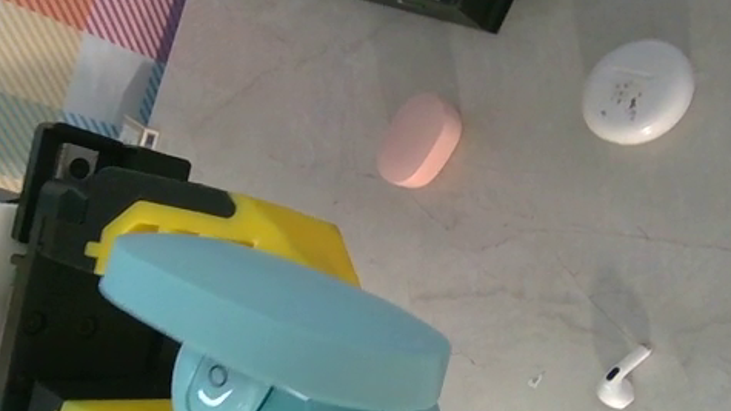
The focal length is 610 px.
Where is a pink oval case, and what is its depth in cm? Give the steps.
Pixel: (420, 139)
Edges: (391, 184), (445, 102)
Apparent size = √((445 − 391)² + (184 − 102)²) = 98 px
True size ≈ 5.9 cm
Distance = focal length × true size ÷ apparent size = 610 × 5.9 ÷ 98 = 36.7 cm
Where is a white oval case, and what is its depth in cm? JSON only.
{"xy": [637, 90], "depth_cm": 28.4}
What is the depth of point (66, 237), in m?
0.145
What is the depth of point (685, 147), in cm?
28.5
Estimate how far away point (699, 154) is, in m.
0.281
